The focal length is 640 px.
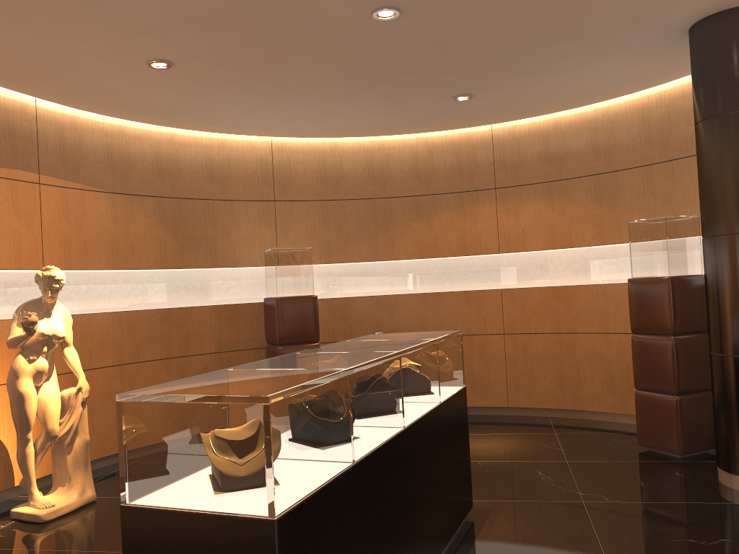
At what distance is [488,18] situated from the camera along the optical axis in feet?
14.2

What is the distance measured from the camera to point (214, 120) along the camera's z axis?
6.42 metres

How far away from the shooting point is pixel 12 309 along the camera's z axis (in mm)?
5221

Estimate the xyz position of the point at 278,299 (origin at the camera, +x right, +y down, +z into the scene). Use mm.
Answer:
(-909, 228, 6424)

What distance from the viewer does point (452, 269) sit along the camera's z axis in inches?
294

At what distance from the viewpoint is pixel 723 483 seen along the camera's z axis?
457 cm

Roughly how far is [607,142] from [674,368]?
8.38 feet

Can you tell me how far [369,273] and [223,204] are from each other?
1848 mm

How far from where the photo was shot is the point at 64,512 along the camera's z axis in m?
4.67

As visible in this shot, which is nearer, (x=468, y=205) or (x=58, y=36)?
(x=58, y=36)

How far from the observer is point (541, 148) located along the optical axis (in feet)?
23.2

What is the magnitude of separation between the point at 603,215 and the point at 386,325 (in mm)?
2696

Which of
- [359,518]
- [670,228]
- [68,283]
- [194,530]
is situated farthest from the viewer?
[68,283]

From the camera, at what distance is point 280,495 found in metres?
1.98

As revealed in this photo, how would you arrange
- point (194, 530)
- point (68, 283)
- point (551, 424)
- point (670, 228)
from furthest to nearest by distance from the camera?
point (551, 424) > point (68, 283) > point (670, 228) > point (194, 530)

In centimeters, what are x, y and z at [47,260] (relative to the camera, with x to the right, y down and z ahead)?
(-279, -15, 556)

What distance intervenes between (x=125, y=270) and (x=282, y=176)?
6.82 ft

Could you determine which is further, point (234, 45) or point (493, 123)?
point (493, 123)

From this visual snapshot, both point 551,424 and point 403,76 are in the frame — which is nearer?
point 403,76

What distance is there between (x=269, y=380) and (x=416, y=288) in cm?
532

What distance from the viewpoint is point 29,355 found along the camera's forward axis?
4.67 metres

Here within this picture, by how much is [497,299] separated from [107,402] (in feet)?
13.9

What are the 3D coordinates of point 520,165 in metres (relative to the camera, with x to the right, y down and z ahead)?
(1.70, -1.25, 7.19)
